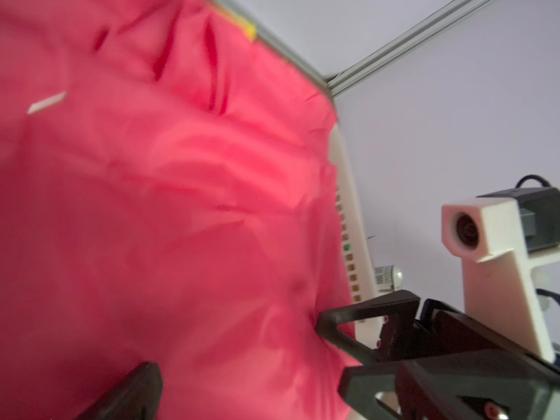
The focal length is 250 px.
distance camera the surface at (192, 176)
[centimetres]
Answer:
12.8 cm
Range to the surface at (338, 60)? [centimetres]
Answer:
57.8 cm
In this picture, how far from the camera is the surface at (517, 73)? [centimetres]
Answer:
48.9 cm
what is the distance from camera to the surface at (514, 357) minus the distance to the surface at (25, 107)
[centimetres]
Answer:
2.6 cm
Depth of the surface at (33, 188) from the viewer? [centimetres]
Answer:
8.7 cm
